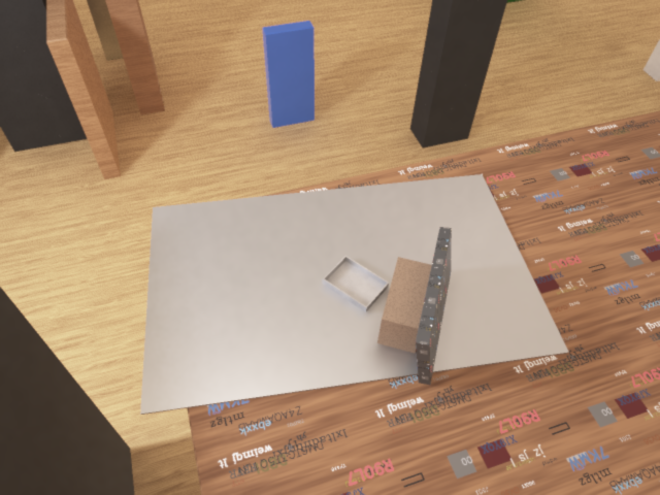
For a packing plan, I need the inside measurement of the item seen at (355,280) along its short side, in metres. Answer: 0.050m.
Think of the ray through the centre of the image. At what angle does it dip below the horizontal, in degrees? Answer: 51°.
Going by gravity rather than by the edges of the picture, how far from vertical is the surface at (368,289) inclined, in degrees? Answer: 90°.
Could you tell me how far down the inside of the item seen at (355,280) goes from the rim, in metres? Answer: 0.009m.
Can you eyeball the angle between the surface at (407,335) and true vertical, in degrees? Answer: 0°.
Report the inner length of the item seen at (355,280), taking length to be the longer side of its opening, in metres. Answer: 0.072m.
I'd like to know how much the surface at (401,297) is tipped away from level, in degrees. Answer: 0°.
